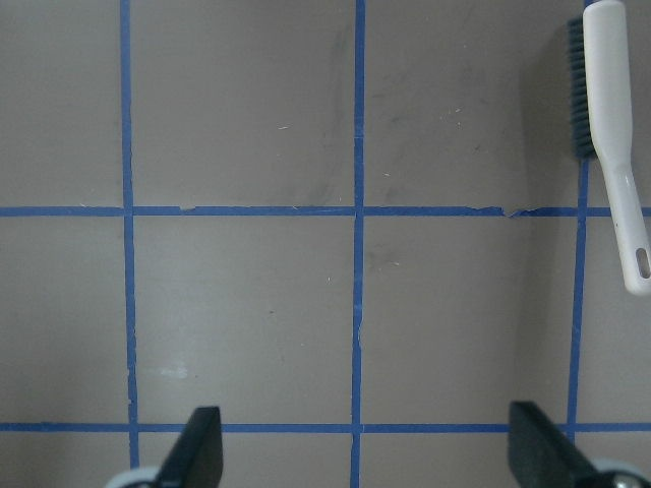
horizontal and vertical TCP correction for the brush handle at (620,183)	Right: 25.9 centimeters / up: 8.6 centimeters.
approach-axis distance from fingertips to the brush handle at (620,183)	29.2 centimeters.
